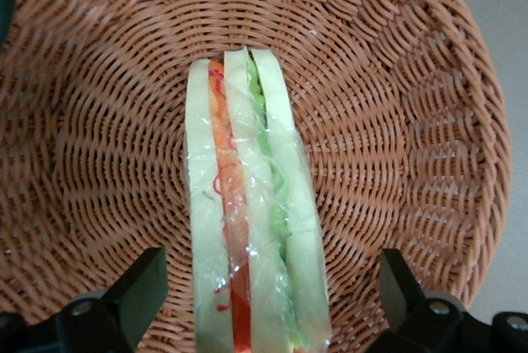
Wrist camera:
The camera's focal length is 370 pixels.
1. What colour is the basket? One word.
Brown
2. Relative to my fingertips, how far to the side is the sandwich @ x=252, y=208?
left: 7 mm
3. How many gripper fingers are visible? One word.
Two
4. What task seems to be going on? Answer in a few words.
Picking up or placing a sandwich
